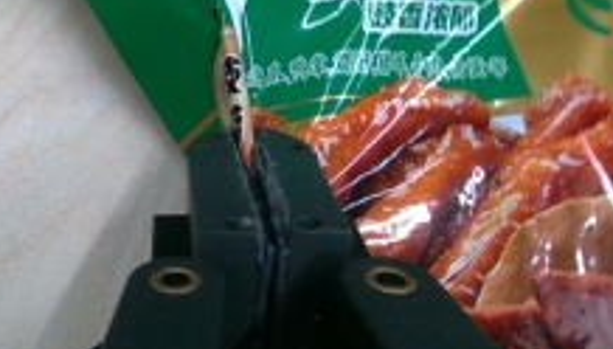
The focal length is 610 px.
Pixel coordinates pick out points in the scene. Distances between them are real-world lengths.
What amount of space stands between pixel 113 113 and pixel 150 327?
66 millimetres

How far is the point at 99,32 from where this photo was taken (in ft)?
0.396

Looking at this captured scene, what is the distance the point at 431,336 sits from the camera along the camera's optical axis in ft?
0.216

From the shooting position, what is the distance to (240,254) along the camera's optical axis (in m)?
0.076

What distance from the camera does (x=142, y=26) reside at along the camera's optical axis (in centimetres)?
9.9

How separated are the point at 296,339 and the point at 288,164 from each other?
2.4 cm

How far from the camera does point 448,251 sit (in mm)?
95

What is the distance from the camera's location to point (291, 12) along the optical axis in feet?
0.331

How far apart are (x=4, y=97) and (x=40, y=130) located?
0.035 feet

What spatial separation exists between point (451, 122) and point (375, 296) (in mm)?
39

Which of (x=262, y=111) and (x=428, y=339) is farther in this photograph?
(x=262, y=111)

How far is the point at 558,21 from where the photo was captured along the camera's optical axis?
0.109 m

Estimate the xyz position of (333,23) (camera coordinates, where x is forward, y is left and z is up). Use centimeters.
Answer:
(10.2, -0.4, 2.5)

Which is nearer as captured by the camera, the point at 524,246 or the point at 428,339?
the point at 428,339

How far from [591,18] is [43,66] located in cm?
10.1

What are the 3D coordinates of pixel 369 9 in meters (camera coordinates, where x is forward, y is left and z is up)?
(0.103, -0.010, 0.027)

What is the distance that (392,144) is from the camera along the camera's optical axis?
98 mm

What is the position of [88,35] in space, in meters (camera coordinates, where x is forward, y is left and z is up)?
(0.121, 0.045, 0.029)

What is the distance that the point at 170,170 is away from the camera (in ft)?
0.379

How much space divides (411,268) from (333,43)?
0.135ft
